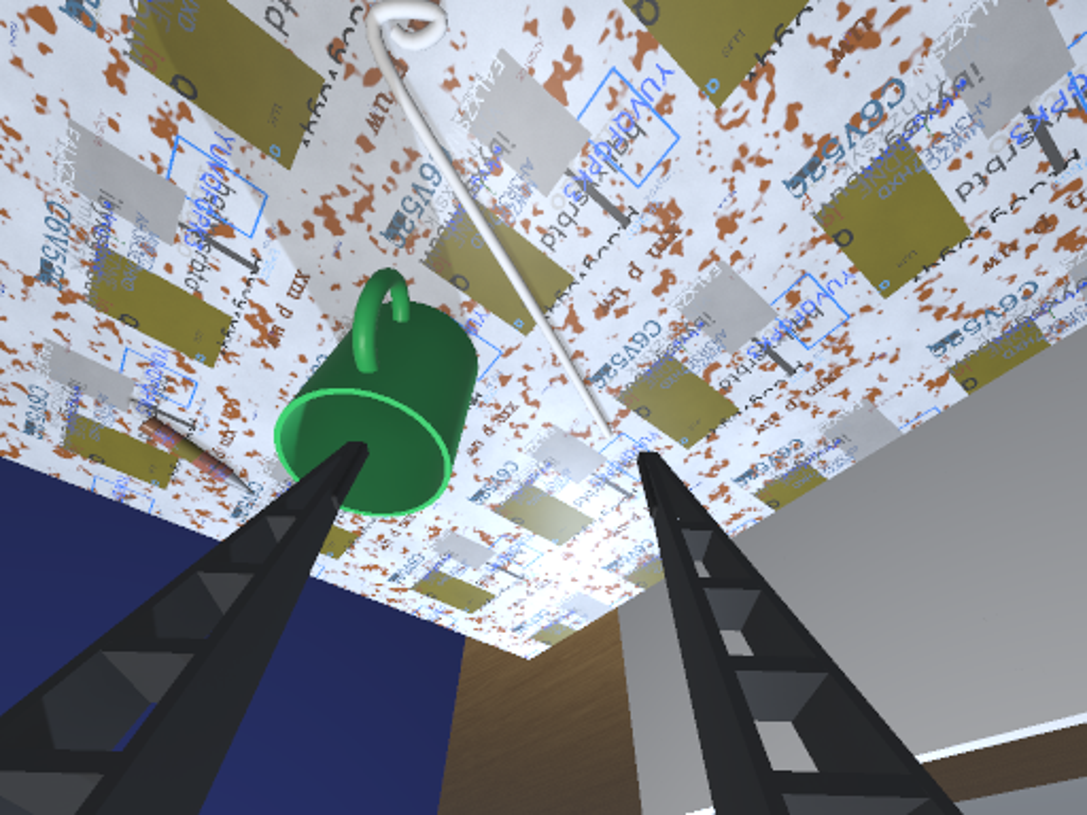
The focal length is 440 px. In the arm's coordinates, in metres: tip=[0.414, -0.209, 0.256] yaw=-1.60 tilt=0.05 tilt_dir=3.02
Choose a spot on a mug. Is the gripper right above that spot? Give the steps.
Mug: pixel (404, 376)
Going straight down, the gripper lands at: (531, 251)
Offset right in the image ≈ -0.058 m
Offset up in the image ≈ -0.039 m
Image right, in the arm's axes = (cos(yaw), sin(yaw)) = (cos(-1.60), sin(-1.60)) = (-0.029, -1.000)
Image up, in the arm's axes = (-sin(yaw), cos(yaw)) = (1.000, -0.029)
Move = offset right · image right + offset up · image up = -0.058 · (-0.029, -1.000) + (-0.039) · (1.000, -0.029) = (-0.037, 0.059) m
Target = tip + move = (0.414, -0.209) + (-0.037, 0.059) = (0.377, -0.150) m
Length of the move = √((-0.037)² + 0.059²) = 0.070 m
Lined up (within 0.02 m)? 0.070 ≥ 0.02, so no
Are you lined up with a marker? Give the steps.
Marker: pixel (192, 453)
Going straight down, the gripper lands at: (531, 251)
Offset right in the image ≈ -0.260 m
Offset up in the image ≈ -0.159 m
Image right, in the arm's axes = (cos(yaw), sin(yaw)) = (cos(-1.60), sin(-1.60)) = (-0.029, -1.000)
Image up, in the arm's axes = (-sin(yaw), cos(yaw)) = (1.000, -0.029)
Move = offset right · image right + offset up · image up = -0.260 · (-0.029, -1.000) + (-0.159) · (1.000, -0.029) = (-0.151, 0.265) m
Target = tip + move = (0.414, -0.209) + (-0.151, 0.265) = (0.263, 0.056) m
Length of the move = √((-0.151)² + 0.265²) = 0.305 m
Lined up (within 0.02 m)? 0.305 ≥ 0.02, so no
